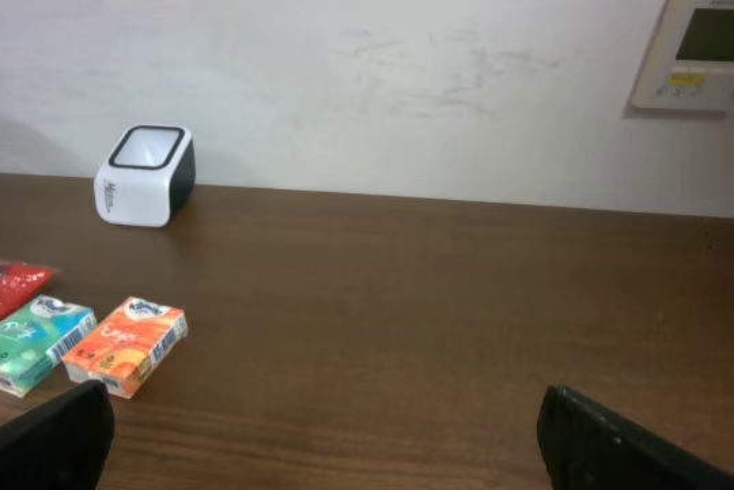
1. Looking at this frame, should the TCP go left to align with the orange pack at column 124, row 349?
Yes.
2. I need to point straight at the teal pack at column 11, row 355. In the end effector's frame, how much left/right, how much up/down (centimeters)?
In the tool frame, pointing the fingers straight at the teal pack at column 11, row 355 calls for a shift of 21.5 cm left and 12.3 cm down.
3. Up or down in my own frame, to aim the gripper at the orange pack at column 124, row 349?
To aim directly at the orange pack at column 124, row 349, the end effector must shift, in its own frame, down.
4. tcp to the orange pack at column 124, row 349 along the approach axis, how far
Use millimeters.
Along where the gripper points, the separation between its tips and the orange pack at column 124, row 349 is 172 mm.
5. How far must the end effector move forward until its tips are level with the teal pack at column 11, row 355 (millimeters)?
The forward distance from the fingertips along the gripper's axis to the teal pack at column 11, row 355 is 167 mm.
